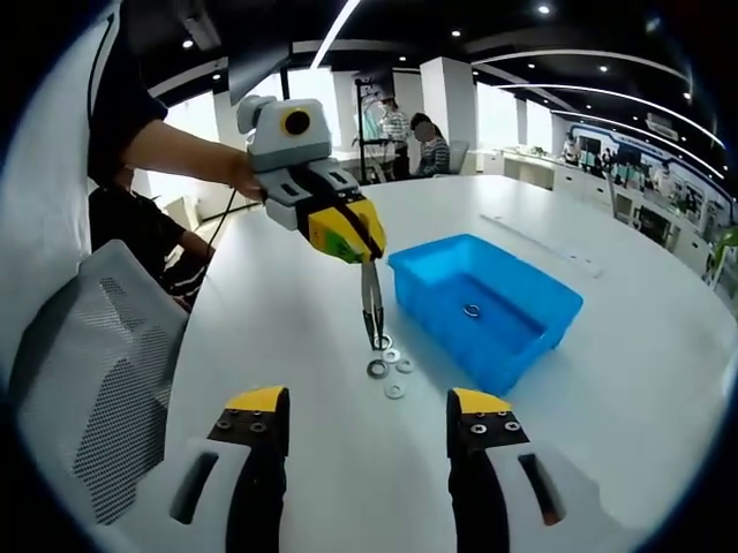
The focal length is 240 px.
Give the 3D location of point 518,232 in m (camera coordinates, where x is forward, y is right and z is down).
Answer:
(0.407, 0.289, -0.097)

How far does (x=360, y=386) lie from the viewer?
7.03 inches

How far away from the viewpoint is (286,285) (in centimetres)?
31.3

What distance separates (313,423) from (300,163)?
22.0cm

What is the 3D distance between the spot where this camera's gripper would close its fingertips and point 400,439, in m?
0.049

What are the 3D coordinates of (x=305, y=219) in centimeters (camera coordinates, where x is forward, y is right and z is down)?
(16.4, -4.6, -4.4)

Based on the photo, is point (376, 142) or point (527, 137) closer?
point (376, 142)

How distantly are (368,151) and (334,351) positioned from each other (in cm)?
226.5

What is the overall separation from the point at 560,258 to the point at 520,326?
0.214 metres

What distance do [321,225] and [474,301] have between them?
184 millimetres

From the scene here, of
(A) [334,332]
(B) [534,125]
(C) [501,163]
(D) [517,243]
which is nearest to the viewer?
(A) [334,332]

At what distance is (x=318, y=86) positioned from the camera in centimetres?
311.2

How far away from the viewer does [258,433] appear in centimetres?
6.6

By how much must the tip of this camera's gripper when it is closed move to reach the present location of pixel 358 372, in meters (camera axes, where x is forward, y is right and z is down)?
(0.065, -0.014, 0.013)

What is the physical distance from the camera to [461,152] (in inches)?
77.03

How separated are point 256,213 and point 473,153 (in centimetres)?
393.6

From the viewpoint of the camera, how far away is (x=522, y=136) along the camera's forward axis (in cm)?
424.7

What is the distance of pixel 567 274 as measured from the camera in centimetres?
27.5

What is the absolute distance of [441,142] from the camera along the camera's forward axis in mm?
1938

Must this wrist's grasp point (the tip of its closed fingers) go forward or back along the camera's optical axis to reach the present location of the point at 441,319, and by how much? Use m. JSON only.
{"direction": "forward", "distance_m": 0.067}

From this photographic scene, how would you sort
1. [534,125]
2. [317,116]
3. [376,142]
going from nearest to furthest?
[317,116], [376,142], [534,125]

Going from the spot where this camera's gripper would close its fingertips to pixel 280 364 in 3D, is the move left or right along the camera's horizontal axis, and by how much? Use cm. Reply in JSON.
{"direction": "left", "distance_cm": 8.5}

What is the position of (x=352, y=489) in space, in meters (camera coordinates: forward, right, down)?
(0.109, -0.011, 0.128)

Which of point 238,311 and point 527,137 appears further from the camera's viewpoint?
point 527,137

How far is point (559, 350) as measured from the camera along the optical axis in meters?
0.175

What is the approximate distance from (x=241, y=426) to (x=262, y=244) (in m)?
0.432
